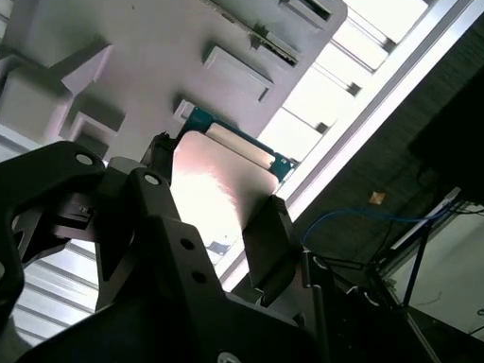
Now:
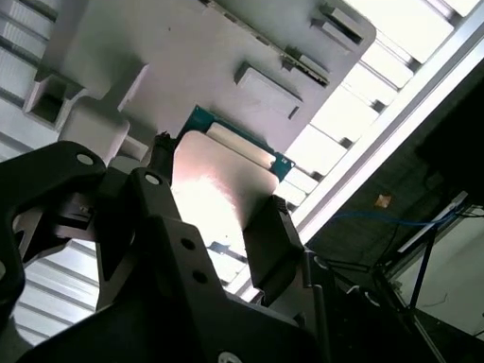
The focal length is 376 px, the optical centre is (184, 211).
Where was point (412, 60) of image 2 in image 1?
[387, 39]
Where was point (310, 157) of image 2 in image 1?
[284, 143]
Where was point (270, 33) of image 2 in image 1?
[236, 10]
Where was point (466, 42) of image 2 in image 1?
[441, 21]
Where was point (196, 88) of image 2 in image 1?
[162, 69]
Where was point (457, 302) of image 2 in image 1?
[451, 299]
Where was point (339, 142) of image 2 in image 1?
[315, 127]
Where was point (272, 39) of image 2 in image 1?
[238, 16]
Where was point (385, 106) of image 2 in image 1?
[360, 89]
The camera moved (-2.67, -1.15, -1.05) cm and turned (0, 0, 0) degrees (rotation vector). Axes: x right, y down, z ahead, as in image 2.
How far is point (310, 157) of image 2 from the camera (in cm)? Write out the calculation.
In image 1: (284, 143)
Lens distortion: small
Without the rotation = (284, 143) rotated by (0, 0, 0) degrees = (284, 143)
Shift in x = 284 - 310 = -26 px
Pixels from centre = 284 - 184 = 100 px
Depth = (focal length * move right - pixels from centre * move ahead) / shift = (376 * (-2.67) - 100 * (-1.05)) / (-26) = (-1003.92 - (-105)) / (-26) = -898.92 / (-26) = 34.6 cm
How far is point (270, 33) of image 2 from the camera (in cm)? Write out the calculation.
In image 1: (236, 10)
Lens distortion: small
Without the rotation = (236, 10) rotated by (0, 0, 0) degrees = (236, 10)
Shift in x = 236 - 270 = -34 px
Pixels from centre = 236 - 184 = 52 px
Depth = (focal length * move right - pixels from centre * move ahead) / shift = (376 * (-2.67) - 52 * (-1.05)) / (-34) = (-1003.92 - (-54.6)) / (-34) = -949.32 / (-34) = 27.9 cm
